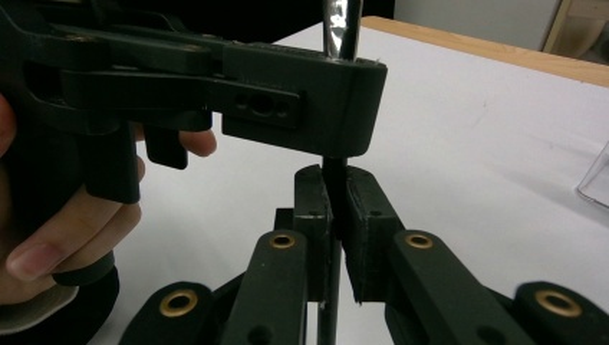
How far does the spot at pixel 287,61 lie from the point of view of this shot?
It's 6.3 cm away.

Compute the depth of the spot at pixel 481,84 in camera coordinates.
It's roughly 35.5 cm from the lens.

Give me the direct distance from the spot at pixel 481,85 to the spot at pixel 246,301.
Around 38.7 cm, point to point.

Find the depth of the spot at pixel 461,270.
About 5.9 cm from the camera.

